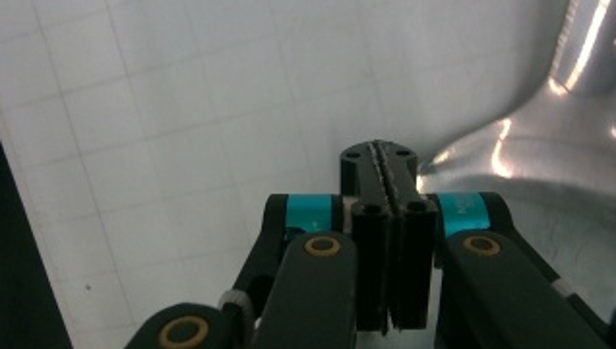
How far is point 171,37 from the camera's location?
4.78 inches

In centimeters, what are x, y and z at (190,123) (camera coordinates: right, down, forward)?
(-3.4, -1.5, 12.5)

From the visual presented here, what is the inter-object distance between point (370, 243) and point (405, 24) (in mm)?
64

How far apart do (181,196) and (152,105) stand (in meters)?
0.03

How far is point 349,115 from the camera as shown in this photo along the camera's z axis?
116mm

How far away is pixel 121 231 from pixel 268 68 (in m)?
0.07

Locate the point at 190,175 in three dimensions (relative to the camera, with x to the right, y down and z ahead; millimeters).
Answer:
(-35, 0, 129)

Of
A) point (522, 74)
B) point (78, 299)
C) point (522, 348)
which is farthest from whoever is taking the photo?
point (78, 299)

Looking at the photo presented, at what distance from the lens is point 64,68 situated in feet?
0.43

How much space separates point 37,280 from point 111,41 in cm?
21.4

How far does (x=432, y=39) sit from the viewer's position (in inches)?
4.22

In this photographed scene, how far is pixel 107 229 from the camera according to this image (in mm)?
139

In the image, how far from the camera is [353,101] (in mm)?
115

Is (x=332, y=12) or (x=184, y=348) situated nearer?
(x=184, y=348)

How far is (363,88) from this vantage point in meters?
0.11

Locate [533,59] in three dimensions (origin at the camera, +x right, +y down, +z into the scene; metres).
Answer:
(0.058, -0.029, 0.103)

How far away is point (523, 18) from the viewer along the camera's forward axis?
10.2 centimetres

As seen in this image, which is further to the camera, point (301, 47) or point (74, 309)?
point (74, 309)

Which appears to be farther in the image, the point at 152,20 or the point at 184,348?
the point at 152,20

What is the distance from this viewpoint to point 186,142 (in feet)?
0.42

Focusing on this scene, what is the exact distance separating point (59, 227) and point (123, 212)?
24mm

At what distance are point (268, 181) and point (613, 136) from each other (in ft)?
0.30

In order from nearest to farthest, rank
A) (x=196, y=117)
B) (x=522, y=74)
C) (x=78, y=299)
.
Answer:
(x=522, y=74), (x=196, y=117), (x=78, y=299)
